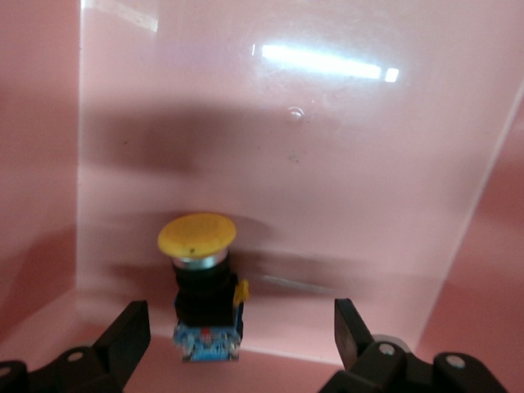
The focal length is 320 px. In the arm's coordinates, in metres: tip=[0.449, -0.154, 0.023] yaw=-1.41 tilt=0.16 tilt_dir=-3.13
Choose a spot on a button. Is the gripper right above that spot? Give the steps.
Button: at (201, 282)
Going straight down, the gripper lands at: (245, 293)
Gap right in the picture ≈ -0.022 m
Gap up in the picture ≈ 0.016 m
Picture right, in the arm's axes = (cos(yaw), sin(yaw)) = (cos(-1.41), sin(-1.41)) = (0.160, -0.987)
Picture up, in the arm's axes = (-sin(yaw), cos(yaw)) = (0.987, 0.160)
Move = gap right · picture right + gap up · picture up = -0.022 · (0.160, -0.987) + 0.016 · (0.987, 0.160) = (0.012, 0.024) m
Target = tip + move = (0.449, -0.154) + (0.012, 0.024) = (0.461, -0.130) m
Length of the move = √(0.012² + 0.024²) = 0.027 m
Lined up (within 0.02 m)? 0.027 ≥ 0.02, so no
